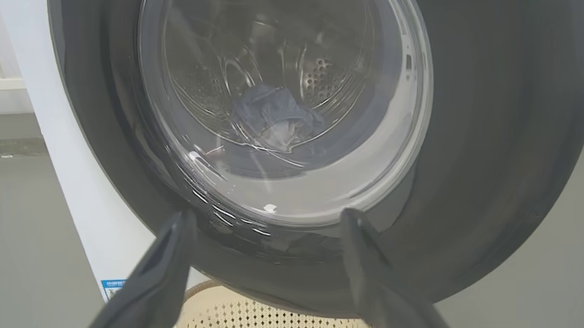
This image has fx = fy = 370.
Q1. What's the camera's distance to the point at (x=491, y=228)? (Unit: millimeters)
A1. ~271 mm

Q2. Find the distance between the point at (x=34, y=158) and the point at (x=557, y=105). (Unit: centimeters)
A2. ~130.2 cm

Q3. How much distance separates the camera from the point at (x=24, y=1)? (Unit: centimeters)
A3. ~34.4 cm

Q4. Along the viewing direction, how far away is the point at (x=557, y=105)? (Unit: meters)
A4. ~0.220 m

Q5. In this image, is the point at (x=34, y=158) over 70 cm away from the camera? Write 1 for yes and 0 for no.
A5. 1

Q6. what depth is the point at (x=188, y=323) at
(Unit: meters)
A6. ~0.521 m

